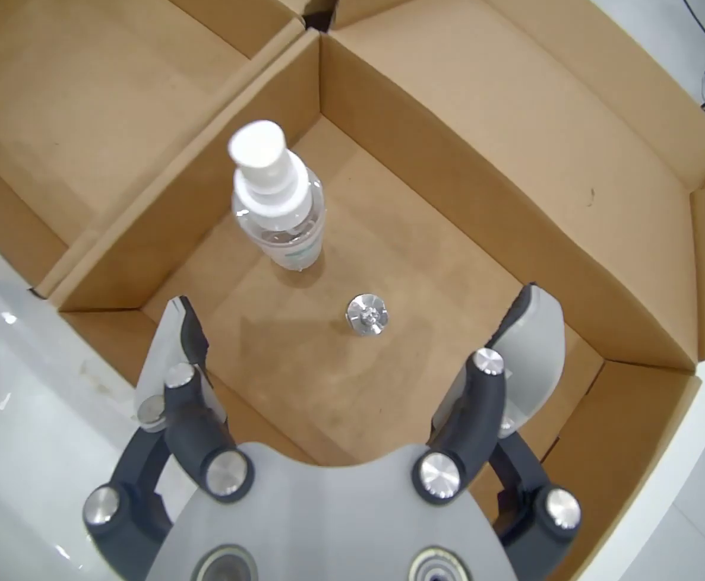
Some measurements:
Operator: Would the spot at pixel [99, 557] be farther from the viewpoint than the spot at pixel [395, 56]? Answer yes or no.
Robot: yes
Operator: Would the spot at pixel [127, 479] be farther from the viewpoint than the spot at pixel [348, 338]? Answer yes or no.
Robot: no
Operator: what is distance of the spot at pixel [619, 182] to the camera
Answer in cm. Tell me briefly.
Robot: Depth: 20.4 centimeters.
Operator: Camera distance of the spot at pixel [333, 256] in cm? Tell me briefly.
Robot: Looks like 21.2 centimeters.
Operator: Where along the depth axis is the spot at pixel [327, 377], counting from the camera in cm? Tell me briefly.
Robot: About 20.8 centimeters.
Operator: how far the spot at pixel [127, 479] from the spot at pixel [333, 256]
Answer in cm. Tell me briefly.
Robot: Roughly 16.6 centimeters.
